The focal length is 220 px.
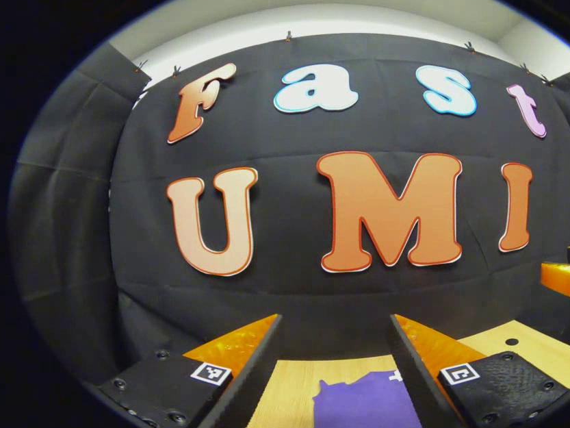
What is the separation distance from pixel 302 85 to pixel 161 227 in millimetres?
651

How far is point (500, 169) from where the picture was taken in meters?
0.368

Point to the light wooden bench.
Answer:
(287, 396)

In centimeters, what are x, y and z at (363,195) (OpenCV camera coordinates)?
(17.6, -4.9, 46.9)

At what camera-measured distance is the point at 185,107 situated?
0.641 meters

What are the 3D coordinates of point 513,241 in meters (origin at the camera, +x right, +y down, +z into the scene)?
(0.633, 0.074, 0.357)

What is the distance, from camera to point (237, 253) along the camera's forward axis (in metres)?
0.576

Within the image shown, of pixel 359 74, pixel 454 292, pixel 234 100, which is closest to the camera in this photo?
pixel 454 292

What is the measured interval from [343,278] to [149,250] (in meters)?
0.632

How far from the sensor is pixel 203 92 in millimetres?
626

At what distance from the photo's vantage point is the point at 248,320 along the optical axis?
585 millimetres

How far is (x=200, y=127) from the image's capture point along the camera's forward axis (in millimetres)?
613

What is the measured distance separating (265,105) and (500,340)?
1.185 metres

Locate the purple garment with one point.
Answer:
(361, 413)

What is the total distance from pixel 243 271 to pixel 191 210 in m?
0.253

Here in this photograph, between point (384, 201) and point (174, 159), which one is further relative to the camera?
point (174, 159)

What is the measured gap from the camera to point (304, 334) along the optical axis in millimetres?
551

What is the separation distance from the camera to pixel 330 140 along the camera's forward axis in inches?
20.09

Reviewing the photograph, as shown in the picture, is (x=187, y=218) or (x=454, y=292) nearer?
(x=454, y=292)
